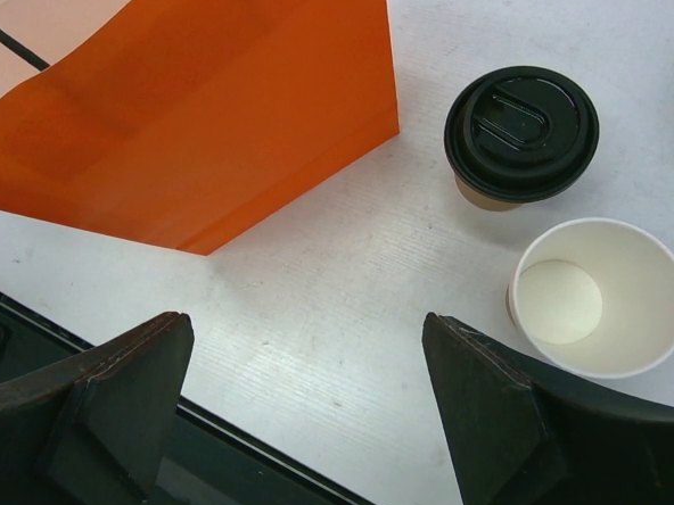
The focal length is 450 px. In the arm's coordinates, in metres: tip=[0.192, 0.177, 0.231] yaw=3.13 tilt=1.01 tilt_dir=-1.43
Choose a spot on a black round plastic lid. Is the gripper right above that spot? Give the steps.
Black round plastic lid: pixel (520, 134)
Going straight down, the gripper lands at: (368, 298)
Error right in the picture: about 0.102 m
Error up in the picture: about 0.098 m
Picture right, in the arm's axes = (cos(yaw), sin(yaw)) = (cos(3.13), sin(3.13)) = (-1.000, 0.012)
Picture up, in the arm's axes = (-sin(yaw), cos(yaw)) = (-0.012, -1.000)
Move = error right * picture right + error up * picture up = 0.102 * (-1.000, 0.012) + 0.098 * (-0.012, -1.000) = (-0.103, -0.097) m
New position = tip + move = (0.192, 0.177) + (-0.103, -0.097) = (0.089, 0.080) m
Length of the move = sqrt((-0.103)^2 + (-0.097)^2) = 0.141 m
Lined up (within 0.02 m)? 0.141 >= 0.02, so no
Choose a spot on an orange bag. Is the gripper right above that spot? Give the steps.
Orange bag: pixel (230, 89)
Going straight down, the gripper lands at: (368, 298)
Error right in the picture: about -0.045 m
Error up in the picture: about 0.099 m
Picture right, in the arm's axes = (cos(yaw), sin(yaw)) = (cos(3.13), sin(3.13)) = (-1.000, 0.012)
Picture up, in the arm's axes = (-sin(yaw), cos(yaw)) = (-0.012, -1.000)
Move = error right * picture right + error up * picture up = -0.045 * (-1.000, 0.012) + 0.099 * (-0.012, -1.000) = (0.044, -0.100) m
New position = tip + move = (0.192, 0.177) + (0.044, -0.100) = (0.236, 0.077) m
Length of the move = sqrt(0.044^2 + (-0.100)^2) = 0.109 m
Lined up (within 0.02 m)? 0.109 >= 0.02, so no
